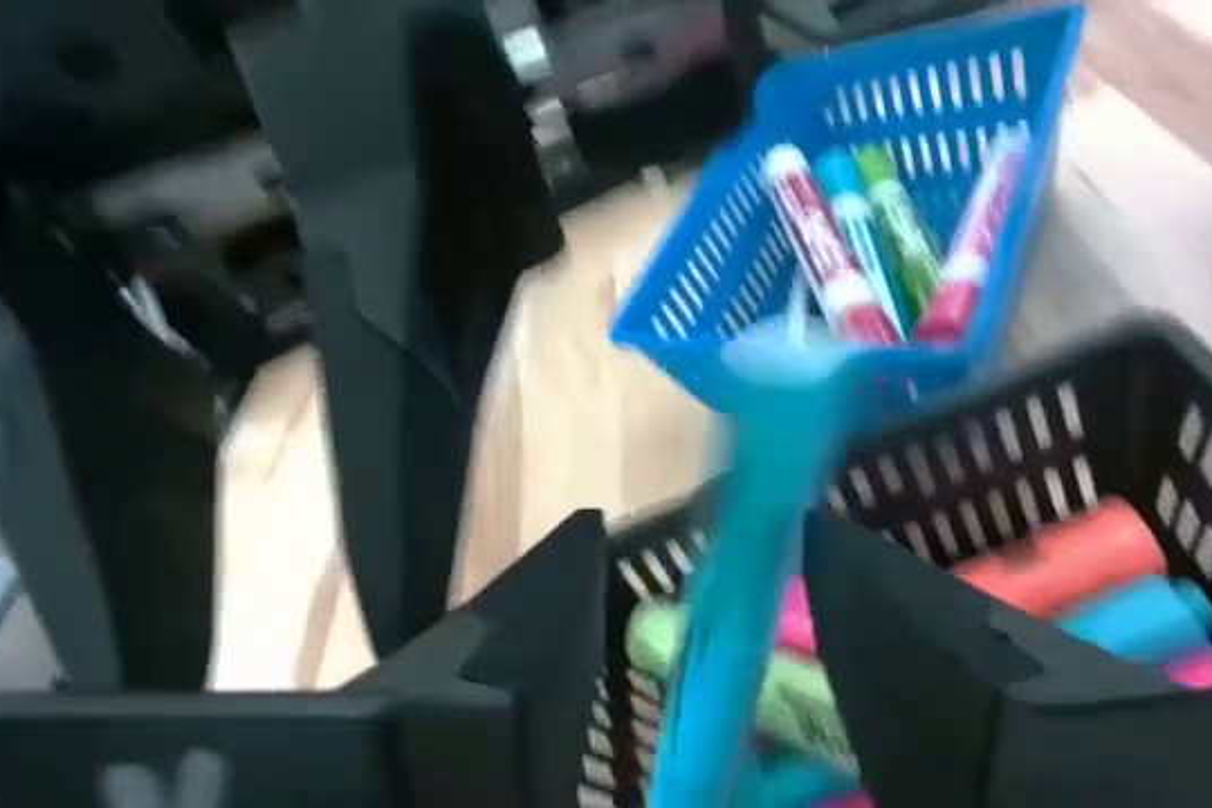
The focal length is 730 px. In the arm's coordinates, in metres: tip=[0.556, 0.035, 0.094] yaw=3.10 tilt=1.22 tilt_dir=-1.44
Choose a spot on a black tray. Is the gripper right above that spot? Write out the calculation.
Black tray: pixel (1170, 371)
Where the gripper would land: (748, 598)
Offset right in the picture ≈ 0.086 m
Offset up in the picture ≈ 0.045 m
Picture right, in the arm's axes = (cos(yaw), sin(yaw)) = (cos(3.10), sin(3.10)) = (-0.999, 0.042)
Picture up, in the arm's axes = (-sin(yaw), cos(yaw)) = (-0.042, -0.999)
Move = offset right × picture right + offset up × picture up = 0.086 × (-0.999, 0.042) + 0.045 × (-0.042, -0.999) = (-0.088, -0.041) m
New position = tip + move = (0.556, 0.035) + (-0.088, -0.041) = (0.468, -0.006) m
Length of the move = √((-0.088)² + (-0.041)²) = 0.097 m
Lined up (within 0.02 m)? 0.097 ≥ 0.02, so no
